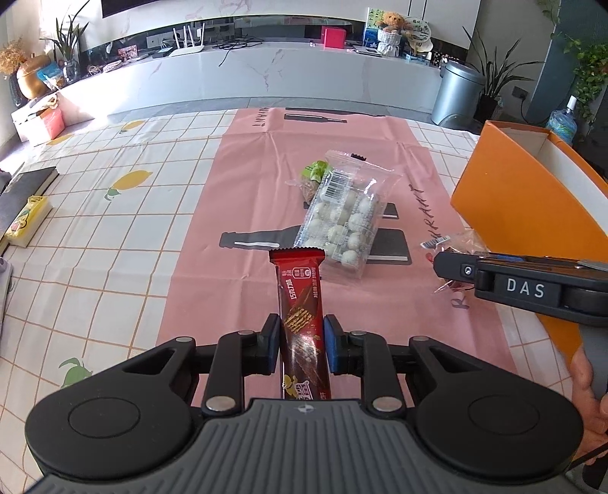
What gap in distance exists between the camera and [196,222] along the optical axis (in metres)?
0.255

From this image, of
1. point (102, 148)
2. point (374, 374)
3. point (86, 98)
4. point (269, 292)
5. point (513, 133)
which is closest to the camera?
point (374, 374)

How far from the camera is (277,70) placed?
1.294 m

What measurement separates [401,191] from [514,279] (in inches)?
8.35

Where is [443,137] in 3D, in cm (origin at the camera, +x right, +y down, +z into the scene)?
(23.5, -20.1, 41.0)

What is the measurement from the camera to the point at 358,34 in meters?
1.332

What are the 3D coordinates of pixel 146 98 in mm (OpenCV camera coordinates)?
(-971, -953, 1321)

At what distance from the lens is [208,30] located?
1214 mm

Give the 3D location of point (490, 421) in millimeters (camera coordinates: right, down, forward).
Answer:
(43, 38, 46)

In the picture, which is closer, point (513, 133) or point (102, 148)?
point (513, 133)

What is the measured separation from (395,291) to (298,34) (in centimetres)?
179.2

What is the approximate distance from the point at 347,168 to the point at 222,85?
150.5 centimetres

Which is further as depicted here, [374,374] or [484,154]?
[484,154]

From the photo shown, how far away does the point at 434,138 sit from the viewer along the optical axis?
40.3 centimetres

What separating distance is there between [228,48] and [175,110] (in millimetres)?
465

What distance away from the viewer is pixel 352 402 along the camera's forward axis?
6.2cm

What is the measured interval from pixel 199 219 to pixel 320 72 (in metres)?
1.445

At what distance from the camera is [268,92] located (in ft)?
4.596

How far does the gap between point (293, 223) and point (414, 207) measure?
0.134m

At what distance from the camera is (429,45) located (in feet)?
4.068

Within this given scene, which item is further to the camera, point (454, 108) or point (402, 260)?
point (454, 108)

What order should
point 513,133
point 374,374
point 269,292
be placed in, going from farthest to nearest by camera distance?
point 513,133 > point 269,292 > point 374,374

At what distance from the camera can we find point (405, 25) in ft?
3.874
